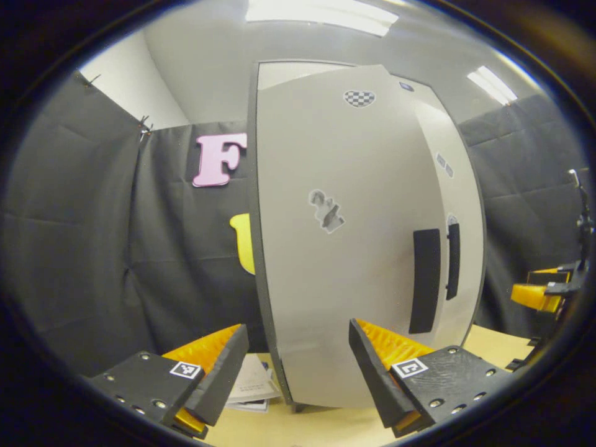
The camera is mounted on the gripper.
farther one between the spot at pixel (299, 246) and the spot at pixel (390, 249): spot at pixel (299, 246)
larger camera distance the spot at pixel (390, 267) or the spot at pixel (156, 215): spot at pixel (156, 215)
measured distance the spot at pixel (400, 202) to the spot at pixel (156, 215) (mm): 1028
